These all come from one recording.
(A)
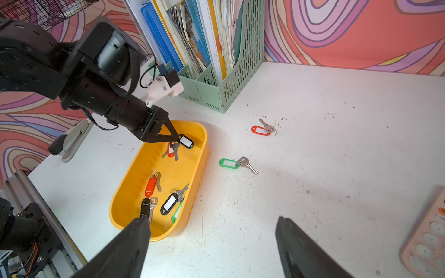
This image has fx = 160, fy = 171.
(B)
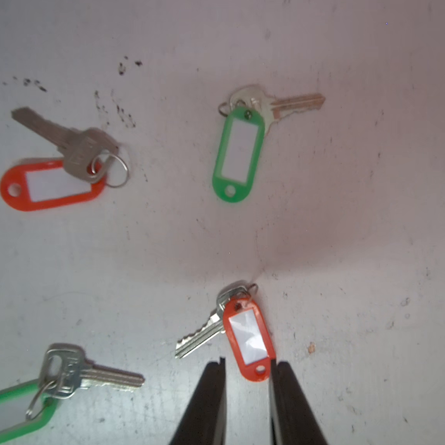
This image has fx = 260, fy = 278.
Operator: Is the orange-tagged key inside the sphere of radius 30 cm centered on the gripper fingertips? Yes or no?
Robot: Yes
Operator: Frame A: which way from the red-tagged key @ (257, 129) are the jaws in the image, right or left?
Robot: left
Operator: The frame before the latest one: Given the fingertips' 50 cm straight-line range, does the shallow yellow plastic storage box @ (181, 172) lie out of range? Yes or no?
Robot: No
